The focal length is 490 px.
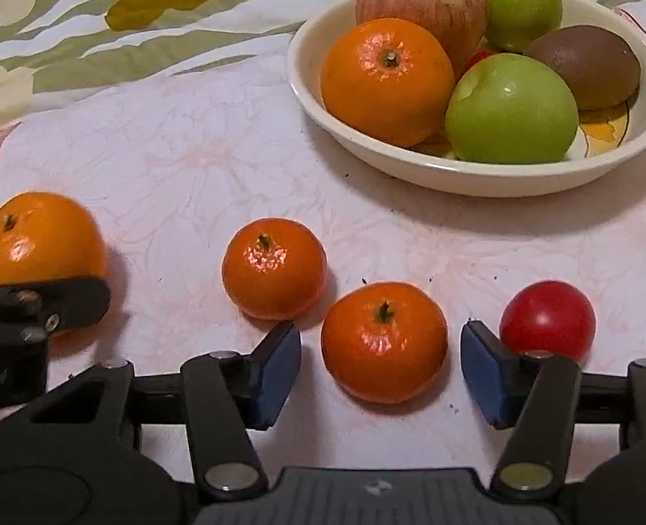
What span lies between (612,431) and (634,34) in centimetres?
21.8

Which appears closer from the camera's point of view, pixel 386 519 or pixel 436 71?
pixel 386 519

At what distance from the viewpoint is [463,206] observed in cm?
20.4

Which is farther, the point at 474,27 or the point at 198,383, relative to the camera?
the point at 474,27

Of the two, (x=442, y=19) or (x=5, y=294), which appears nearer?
(x=5, y=294)

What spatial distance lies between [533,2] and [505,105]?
11.4 cm

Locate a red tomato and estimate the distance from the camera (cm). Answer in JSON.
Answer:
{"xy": [548, 321], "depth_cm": 14.1}

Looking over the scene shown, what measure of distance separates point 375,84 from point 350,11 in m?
0.110

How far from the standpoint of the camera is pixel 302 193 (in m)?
0.222

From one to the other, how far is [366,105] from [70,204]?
126 mm

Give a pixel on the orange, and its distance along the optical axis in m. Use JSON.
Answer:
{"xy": [37, 247], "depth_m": 0.165}

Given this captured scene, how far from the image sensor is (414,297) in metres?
0.150

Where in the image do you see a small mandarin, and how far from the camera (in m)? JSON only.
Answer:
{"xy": [385, 341], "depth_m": 0.143}

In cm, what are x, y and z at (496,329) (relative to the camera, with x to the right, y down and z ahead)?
(6.0, 2.5, 16.8)

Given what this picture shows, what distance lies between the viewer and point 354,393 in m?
0.153

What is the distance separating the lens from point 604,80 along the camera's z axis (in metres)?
0.201

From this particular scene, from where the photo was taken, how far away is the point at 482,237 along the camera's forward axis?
193mm

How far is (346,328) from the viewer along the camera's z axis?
5.88 inches

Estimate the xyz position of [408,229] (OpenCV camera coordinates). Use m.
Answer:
(0.035, -0.013, 0.201)

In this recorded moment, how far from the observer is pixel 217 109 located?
0.272 meters
